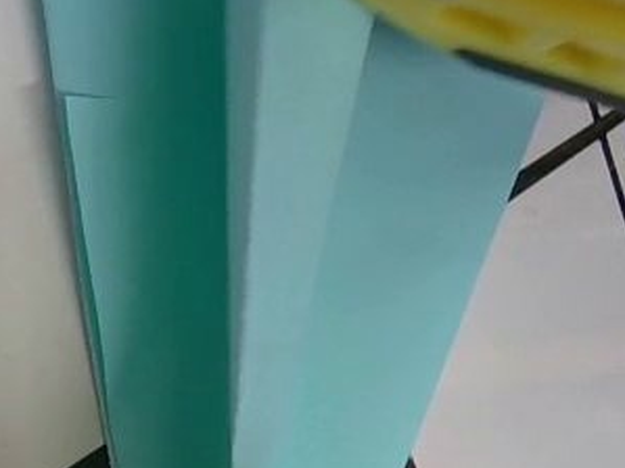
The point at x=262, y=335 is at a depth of 4.0 in.
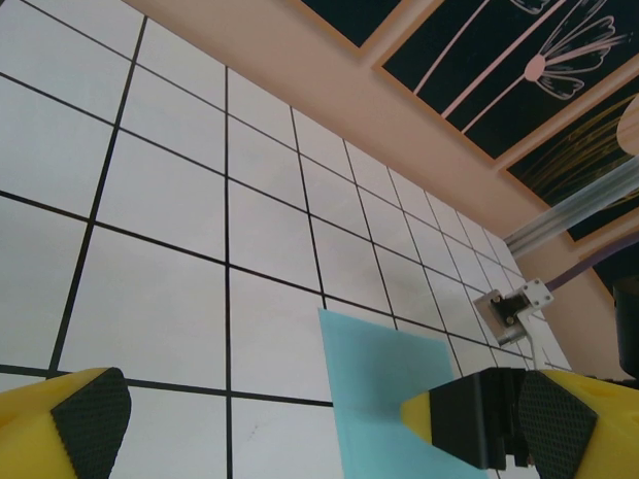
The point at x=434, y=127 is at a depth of 25.4 in.
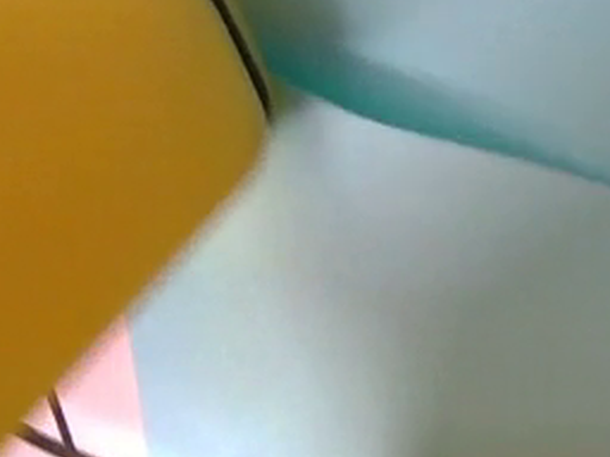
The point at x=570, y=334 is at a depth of 2.6 in.
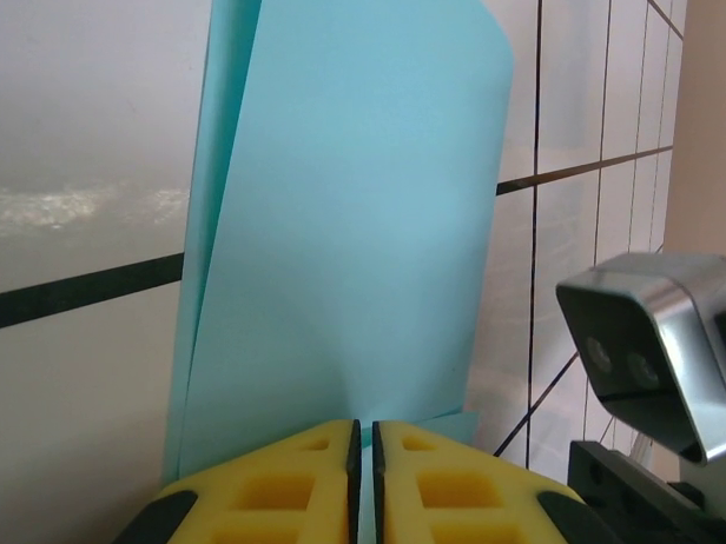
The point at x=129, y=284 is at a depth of 2.5 in.
